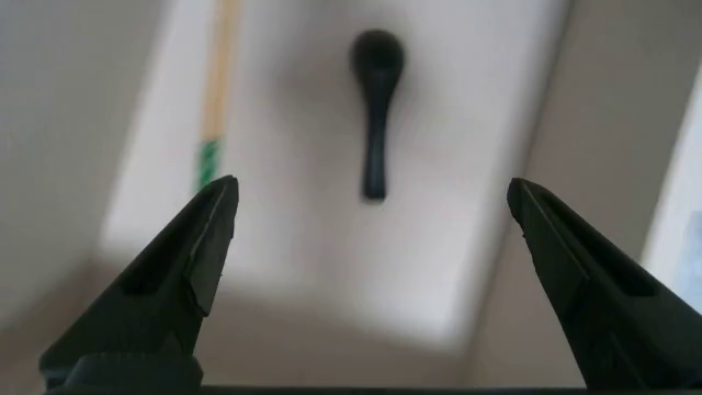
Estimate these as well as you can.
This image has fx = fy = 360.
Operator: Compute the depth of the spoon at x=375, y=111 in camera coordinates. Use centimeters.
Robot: 29.9cm
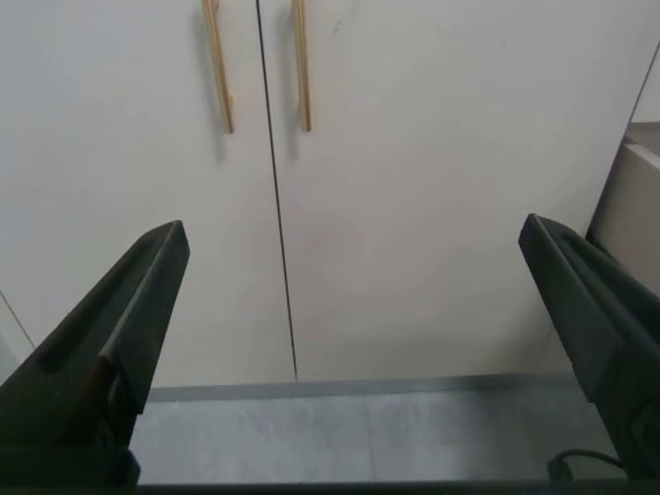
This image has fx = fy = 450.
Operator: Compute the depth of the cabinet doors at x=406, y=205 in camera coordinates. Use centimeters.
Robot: 55.9cm
